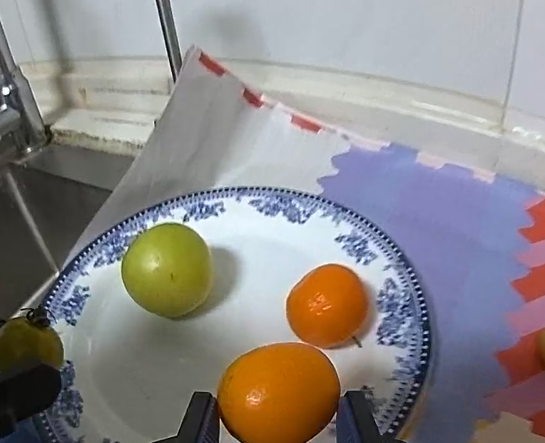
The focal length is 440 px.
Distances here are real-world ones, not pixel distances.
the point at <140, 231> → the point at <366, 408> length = 8.8 inches
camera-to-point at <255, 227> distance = 11.3 inches
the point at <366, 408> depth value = 3.9 inches
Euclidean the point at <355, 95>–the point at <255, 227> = 5.8 inches
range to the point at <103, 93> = 19.4 inches
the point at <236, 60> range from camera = 15.4 inches
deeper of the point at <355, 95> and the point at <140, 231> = The point at <355, 95>
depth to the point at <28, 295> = 11.5 inches
